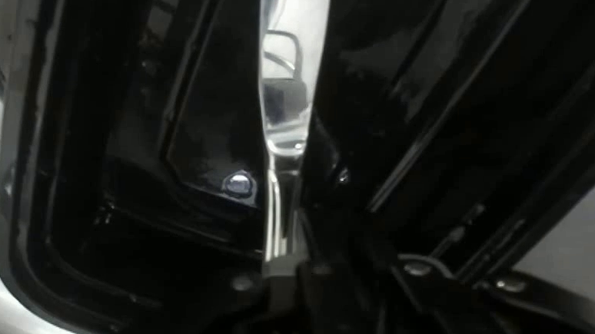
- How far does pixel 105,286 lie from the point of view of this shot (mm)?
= 214
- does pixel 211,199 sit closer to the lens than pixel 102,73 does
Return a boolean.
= False
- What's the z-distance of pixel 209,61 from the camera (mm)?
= 183
